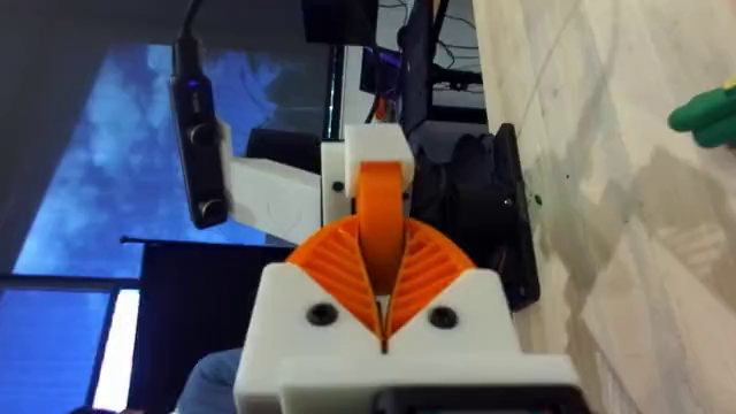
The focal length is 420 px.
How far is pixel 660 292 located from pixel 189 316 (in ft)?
5.033

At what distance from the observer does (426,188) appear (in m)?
0.358

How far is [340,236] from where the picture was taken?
176 mm

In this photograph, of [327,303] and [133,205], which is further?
[133,205]

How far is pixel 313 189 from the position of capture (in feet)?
0.991

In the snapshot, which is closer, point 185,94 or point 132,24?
point 185,94

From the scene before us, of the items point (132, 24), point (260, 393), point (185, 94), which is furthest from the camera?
point (132, 24)

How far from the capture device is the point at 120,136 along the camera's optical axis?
2.416 meters

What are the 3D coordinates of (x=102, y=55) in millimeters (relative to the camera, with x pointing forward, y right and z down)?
(2516, -1617, -871)

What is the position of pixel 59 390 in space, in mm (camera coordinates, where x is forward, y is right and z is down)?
(2119, -1581, 958)

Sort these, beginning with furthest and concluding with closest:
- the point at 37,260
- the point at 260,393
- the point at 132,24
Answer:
the point at 132,24 > the point at 37,260 > the point at 260,393

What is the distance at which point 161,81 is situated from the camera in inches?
98.64

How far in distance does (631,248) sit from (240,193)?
0.915 ft

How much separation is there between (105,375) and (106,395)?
9.5cm

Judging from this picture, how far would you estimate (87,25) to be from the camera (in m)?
2.539

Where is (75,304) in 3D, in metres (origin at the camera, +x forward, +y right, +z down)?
(2.248, -1.593, 0.554)

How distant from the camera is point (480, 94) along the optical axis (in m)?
2.577

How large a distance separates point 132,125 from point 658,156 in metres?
2.716

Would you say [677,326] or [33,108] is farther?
[33,108]

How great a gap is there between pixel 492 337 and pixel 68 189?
9.195ft

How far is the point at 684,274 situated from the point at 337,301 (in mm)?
196

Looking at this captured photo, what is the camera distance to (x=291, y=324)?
13.6 cm

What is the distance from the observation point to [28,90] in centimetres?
241.1
